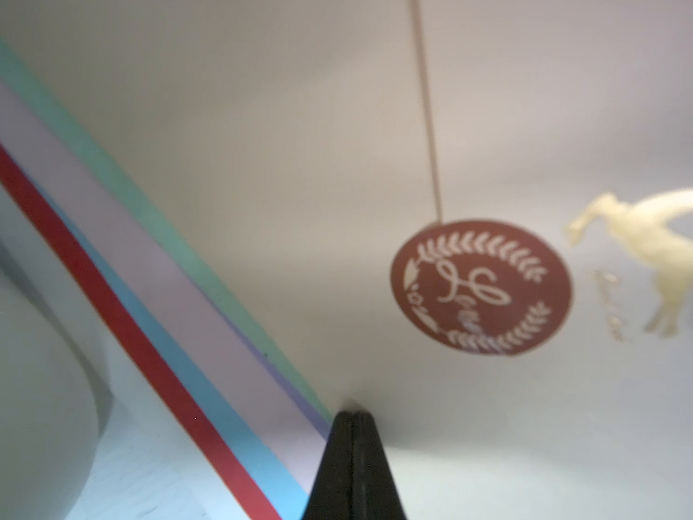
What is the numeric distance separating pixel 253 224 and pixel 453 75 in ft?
0.182

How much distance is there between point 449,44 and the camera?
0.057 m

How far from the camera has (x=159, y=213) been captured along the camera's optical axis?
0.083 meters

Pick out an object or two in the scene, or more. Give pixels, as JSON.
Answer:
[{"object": "maroon seal", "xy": [480, 286]}]

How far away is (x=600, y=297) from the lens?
6.7 cm

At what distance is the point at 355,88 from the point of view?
65 millimetres

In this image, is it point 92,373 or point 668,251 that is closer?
point 668,251

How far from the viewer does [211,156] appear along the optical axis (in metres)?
0.077

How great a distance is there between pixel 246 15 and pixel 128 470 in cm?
12.5

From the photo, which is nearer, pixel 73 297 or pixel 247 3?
pixel 247 3

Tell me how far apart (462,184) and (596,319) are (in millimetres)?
42

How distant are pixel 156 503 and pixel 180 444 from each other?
2.4 cm

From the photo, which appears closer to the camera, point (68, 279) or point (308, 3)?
point (308, 3)

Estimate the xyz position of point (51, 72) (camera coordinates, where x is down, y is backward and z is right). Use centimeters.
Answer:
(-4.0, -7.4, -6.7)

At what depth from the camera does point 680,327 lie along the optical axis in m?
0.065

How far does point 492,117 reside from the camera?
0.195 feet

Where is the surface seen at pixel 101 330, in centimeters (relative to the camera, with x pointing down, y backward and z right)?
(1.8, -9.1, -6.7)

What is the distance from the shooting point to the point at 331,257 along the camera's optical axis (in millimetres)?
82
